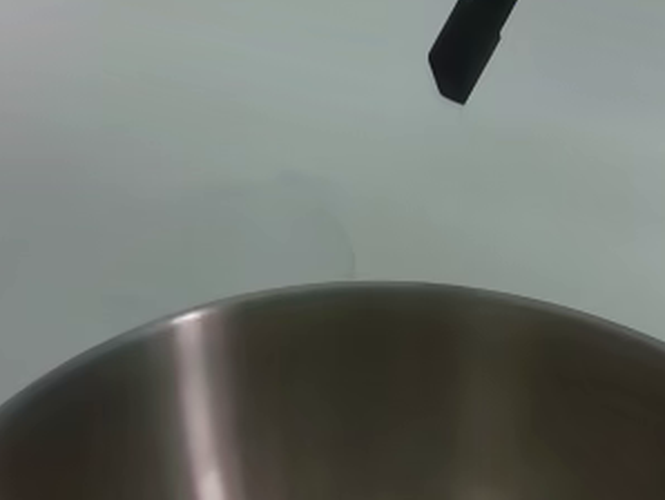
<question>Estimate the camera's range to the spot at pixel x=650, y=306. Answer in a sentence.</question>
<answer>The spot at pixel x=650, y=306 appears at a camera distance of 47 cm.</answer>
<question>Estimate how far from the lens the spot at pixel x=135, y=302 is. Answer in a sentence.</question>
<answer>The spot at pixel x=135, y=302 appears at a camera distance of 47 cm.</answer>
<question>For this image, determine the depth of the spot at pixel x=54, y=128. Answer in a sentence.</question>
<answer>The range from the camera to the spot at pixel x=54, y=128 is 56 cm.</answer>
<question>Kindly provide the distance between the spot at pixel x=32, y=199 and the spot at pixel x=469, y=231. Answer in a sentence.</question>
<answer>Measured in 3D, the distance from the spot at pixel x=32, y=199 to the spot at pixel x=469, y=231 is 17 cm.</answer>
<question>Let me know the depth of the spot at pixel x=380, y=485. Answer in a sentence.</question>
<answer>The depth of the spot at pixel x=380, y=485 is 37 cm.</answer>
<question>How far off is the spot at pixel x=32, y=199 from whoever took this picture? Answer in a sentence.</question>
<answer>From where the picture was taken, the spot at pixel x=32, y=199 is about 52 cm away.</answer>
<question>Please report the distance between the lens and the spot at pixel x=469, y=231. Answer in a sentence.</question>
<answer>In camera coordinates, the spot at pixel x=469, y=231 has a depth of 51 cm.</answer>
